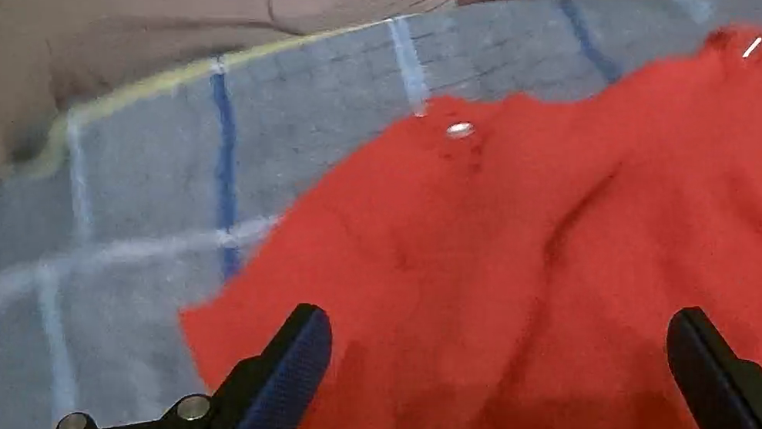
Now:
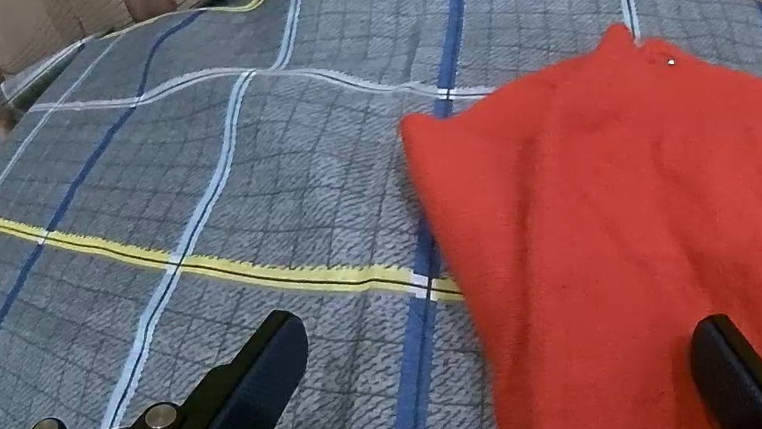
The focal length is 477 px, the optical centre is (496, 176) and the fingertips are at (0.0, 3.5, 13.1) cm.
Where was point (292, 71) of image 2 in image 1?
[87, 252]
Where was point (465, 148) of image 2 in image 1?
[241, 329]
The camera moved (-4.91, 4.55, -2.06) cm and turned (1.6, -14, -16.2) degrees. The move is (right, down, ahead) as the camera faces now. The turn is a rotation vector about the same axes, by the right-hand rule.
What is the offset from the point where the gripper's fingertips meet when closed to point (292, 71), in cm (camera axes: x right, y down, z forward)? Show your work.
Match in image 1: (87, 252)
Lens distortion: significant, but it mostly cancels in the depth
Corrected for the turn = (87, 252) rotated by (-1.6, 14, 16.2) degrees = (250, 168)
Shift in y = 168 − 71 = 97 px
Pixels from centre = 168 − 176 = -8 px
Depth = (focal length × move down − pixels from centre × move ahead) / shift = (477 × 4.55 − (-8) × (-2.06)) / 97 = (2170.35 − 16.48) / 97 = 2153.87 / 97 = 22.2 cm
Right of the camera ≈ -10.4 cm
Down from the camera ≈ -5.3 cm
From the fingertips = (right, down, depth) − fingertips = (-10.4, -5.3, 22.2) − (0.0, 3.5, 13.1) = (-10.4, -8.8, 9.1) cm
Between the fingers? no
